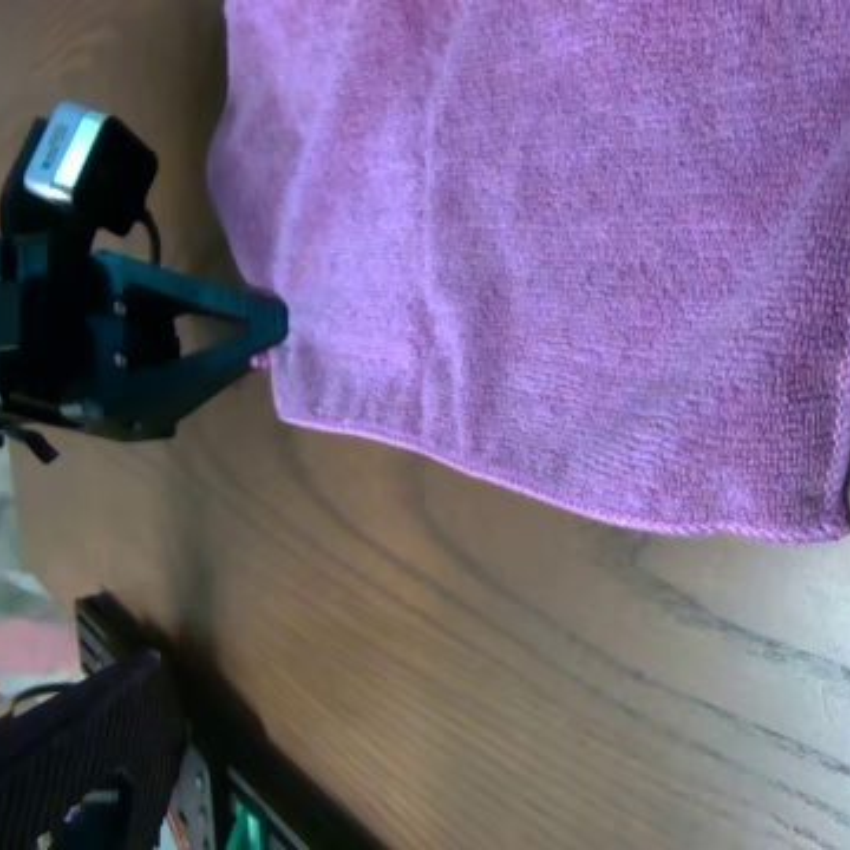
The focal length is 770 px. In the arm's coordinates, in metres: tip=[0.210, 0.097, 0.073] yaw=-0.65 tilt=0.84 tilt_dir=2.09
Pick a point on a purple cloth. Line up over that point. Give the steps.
Purple cloth: at (556, 192)
Where the gripper would land: (843, 554)
Gap right in the image: about -0.081 m
Gap up in the image: about 0.080 m
Image right, in the arm's axes = (cos(yaw), sin(yaw)) = (cos(-0.65), sin(-0.65)) = (0.796, -0.605)
Image up, in the arm's axes = (-sin(yaw), cos(yaw)) = (0.605, 0.796)
Move = gap right * image right + gap up * image up = -0.081 * (0.796, -0.605) + 0.080 * (0.605, 0.796) = (-0.016, 0.113) m
Target = tip + move = (0.210, 0.097) + (-0.016, 0.113) = (0.194, 0.210) m
Length of the move = sqrt((-0.016)^2 + 0.113^2) = 0.114 m
Lined up already (within 0.02 m)? 0.114 >= 0.02, so no
